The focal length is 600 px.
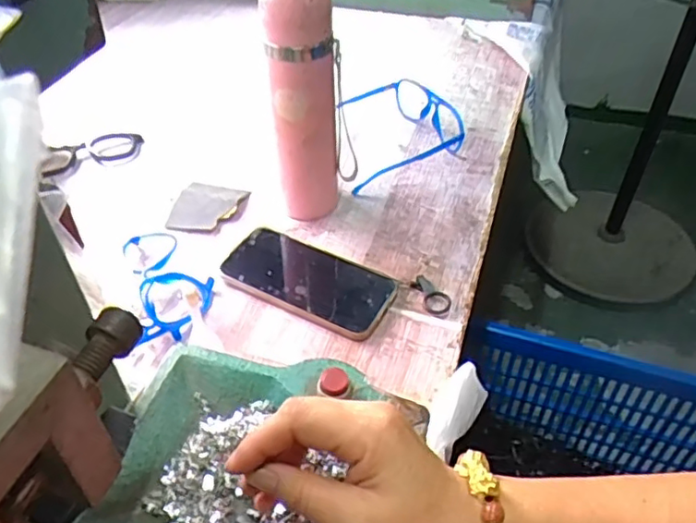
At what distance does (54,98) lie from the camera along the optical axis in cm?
100.1

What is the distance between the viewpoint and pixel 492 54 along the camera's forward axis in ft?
2.977

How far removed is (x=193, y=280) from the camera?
21.99 inches

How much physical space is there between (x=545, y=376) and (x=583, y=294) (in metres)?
0.672

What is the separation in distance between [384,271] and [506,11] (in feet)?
1.940

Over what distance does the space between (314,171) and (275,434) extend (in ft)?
1.162

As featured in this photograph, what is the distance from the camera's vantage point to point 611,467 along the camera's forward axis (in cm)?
109.9

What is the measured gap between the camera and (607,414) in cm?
101.1

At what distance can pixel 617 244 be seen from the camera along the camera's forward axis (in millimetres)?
1691

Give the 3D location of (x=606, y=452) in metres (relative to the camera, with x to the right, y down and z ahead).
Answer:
(0.463, 0.340, 1.079)

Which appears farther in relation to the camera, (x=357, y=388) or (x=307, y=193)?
(x=307, y=193)

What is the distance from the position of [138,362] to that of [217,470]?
0.164 m

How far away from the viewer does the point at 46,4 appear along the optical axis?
0.672 ft

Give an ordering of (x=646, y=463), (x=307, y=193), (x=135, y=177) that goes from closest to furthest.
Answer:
(x=307, y=193) → (x=135, y=177) → (x=646, y=463)

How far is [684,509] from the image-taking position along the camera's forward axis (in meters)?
0.328

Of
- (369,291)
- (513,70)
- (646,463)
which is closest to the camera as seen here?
(369,291)

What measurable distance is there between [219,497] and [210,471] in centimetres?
1.8

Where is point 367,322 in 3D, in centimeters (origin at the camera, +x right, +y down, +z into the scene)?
(1.8, 5.4, 53.3)

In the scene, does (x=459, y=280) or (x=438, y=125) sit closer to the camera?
(x=459, y=280)

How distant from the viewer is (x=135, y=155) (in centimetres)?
72.9

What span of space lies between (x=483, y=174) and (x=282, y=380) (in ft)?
1.306

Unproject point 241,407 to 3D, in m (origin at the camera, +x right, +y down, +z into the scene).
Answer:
(-0.072, 0.099, 0.411)

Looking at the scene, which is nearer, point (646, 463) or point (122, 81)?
point (122, 81)
